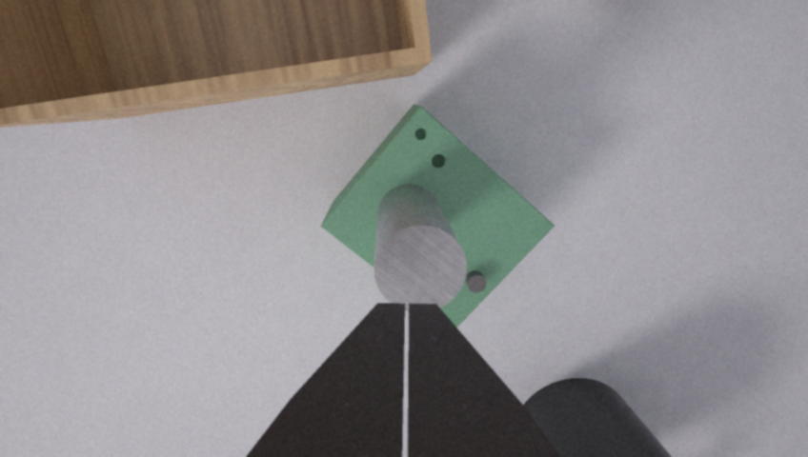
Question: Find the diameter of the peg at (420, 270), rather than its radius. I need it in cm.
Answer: 2.9

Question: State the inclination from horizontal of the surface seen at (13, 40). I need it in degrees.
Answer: 90

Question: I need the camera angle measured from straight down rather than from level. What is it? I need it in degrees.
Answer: 16

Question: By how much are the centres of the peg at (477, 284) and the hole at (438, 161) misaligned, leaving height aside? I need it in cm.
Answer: 5.9

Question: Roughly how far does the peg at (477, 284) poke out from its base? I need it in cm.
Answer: 0.6

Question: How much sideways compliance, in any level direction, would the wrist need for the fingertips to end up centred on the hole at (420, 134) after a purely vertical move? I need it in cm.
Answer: 4.1

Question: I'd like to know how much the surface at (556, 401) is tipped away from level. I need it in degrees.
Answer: 88

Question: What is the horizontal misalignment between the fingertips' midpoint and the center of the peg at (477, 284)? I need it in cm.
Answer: 4.6

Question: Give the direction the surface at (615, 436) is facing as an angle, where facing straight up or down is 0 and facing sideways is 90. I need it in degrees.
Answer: 89

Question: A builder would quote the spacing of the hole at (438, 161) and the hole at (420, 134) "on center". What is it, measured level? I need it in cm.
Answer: 1.4

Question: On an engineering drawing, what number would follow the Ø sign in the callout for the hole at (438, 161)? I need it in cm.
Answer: 0.6

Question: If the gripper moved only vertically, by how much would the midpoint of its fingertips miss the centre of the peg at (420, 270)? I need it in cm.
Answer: 0.6

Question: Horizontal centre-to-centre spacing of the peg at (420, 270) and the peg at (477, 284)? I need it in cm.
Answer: 4.5

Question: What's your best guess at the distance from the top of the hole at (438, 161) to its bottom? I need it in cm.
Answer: 0.8

